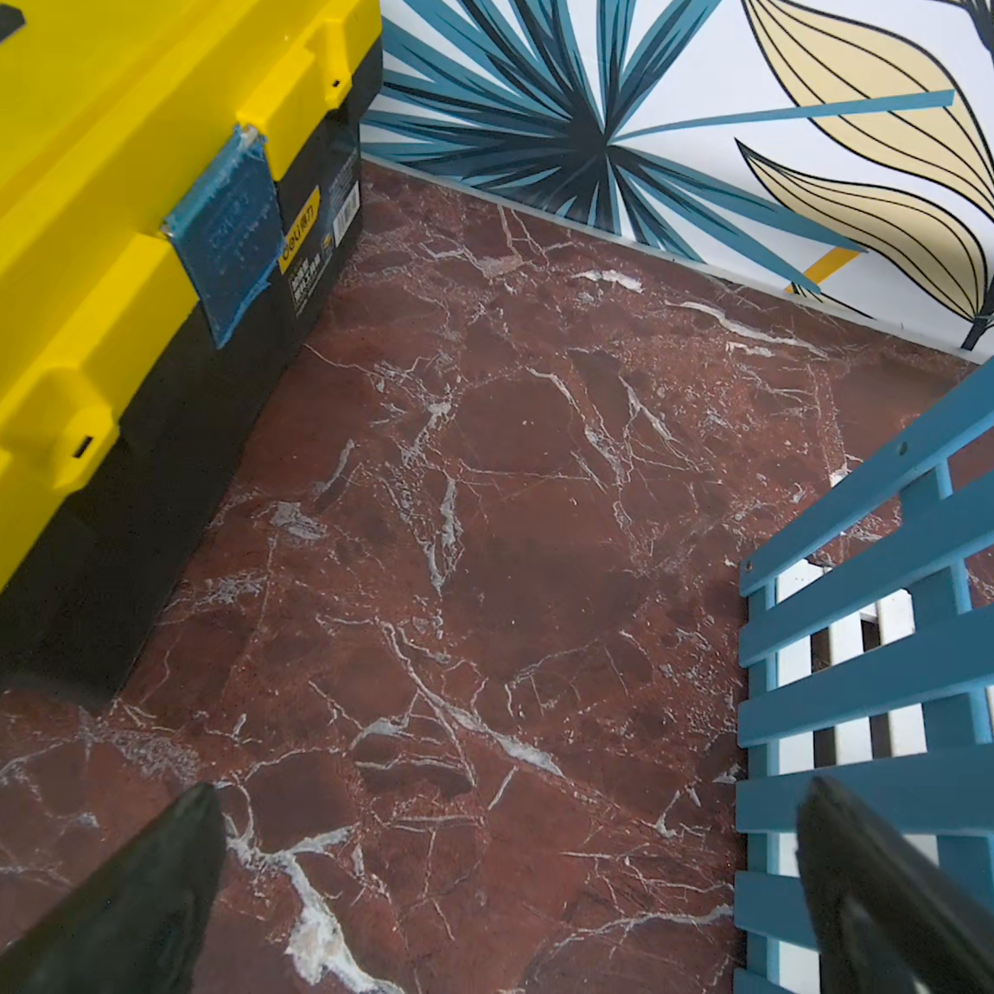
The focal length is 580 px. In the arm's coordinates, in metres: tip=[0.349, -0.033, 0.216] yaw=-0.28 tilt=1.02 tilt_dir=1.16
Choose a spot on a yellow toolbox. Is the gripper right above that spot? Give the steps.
Yellow toolbox: at (20, 167)
Where the gripper would land: (417, 826)
Error right in the picture ≈ -0.144 m
Error up in the picture ≈ 0.157 m
Picture right, in the arm's axes = (cos(yaw), sin(yaw)) = (cos(-0.28), sin(-0.28)) = (0.961, -0.276)
Picture up, in the arm's axes = (-sin(yaw), cos(yaw)) = (0.276, 0.961)
Move = error right * picture right + error up * picture up = -0.144 * (0.961, -0.276) + 0.157 * (0.276, 0.961) = (-0.095, 0.191) m
Target = tip + move = (0.349, -0.033) + (-0.095, 0.191) = (0.254, 0.158) m
Distance to move = sqrt((-0.095)^2 + 0.191^2) = 0.213 m
Lined up (within 0.02 m)? 0.213 >= 0.02, so no
